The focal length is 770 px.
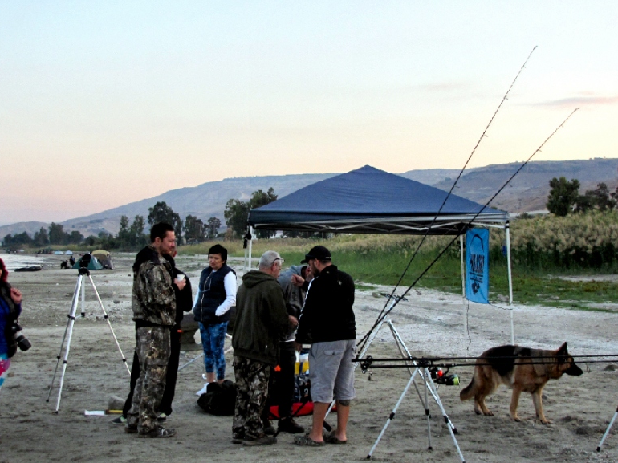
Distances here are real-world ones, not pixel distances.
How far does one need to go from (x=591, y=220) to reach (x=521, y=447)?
80.3ft

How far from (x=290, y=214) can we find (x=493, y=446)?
4.78 m

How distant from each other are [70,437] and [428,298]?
16.1 meters

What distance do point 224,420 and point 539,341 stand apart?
7369mm

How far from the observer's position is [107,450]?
6876 mm

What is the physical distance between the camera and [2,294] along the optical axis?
7157mm

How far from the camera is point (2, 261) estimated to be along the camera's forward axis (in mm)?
7215

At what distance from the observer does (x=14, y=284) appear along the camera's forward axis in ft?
114

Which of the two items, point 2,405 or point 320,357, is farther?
point 2,405

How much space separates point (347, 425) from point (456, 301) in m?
14.2

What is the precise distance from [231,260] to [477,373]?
48614 mm

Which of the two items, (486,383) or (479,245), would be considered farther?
(479,245)

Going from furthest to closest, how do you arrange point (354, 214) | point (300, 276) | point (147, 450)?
point (354, 214) > point (300, 276) > point (147, 450)

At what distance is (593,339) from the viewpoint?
13604 mm

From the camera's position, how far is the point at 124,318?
19418mm

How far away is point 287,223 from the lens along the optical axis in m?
11.1

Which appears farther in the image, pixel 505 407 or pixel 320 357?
pixel 505 407

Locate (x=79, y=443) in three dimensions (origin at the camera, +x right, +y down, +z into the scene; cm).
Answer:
(-214, 198, 716)

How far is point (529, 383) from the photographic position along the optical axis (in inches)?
314

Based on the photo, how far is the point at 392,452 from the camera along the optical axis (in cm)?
683

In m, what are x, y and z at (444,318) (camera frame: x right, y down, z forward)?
(3.16, 2.03, 18.05)

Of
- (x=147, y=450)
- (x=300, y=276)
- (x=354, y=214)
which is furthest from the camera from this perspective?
(x=354, y=214)

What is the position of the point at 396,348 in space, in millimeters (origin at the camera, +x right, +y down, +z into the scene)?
(1617, 2178, 14316)
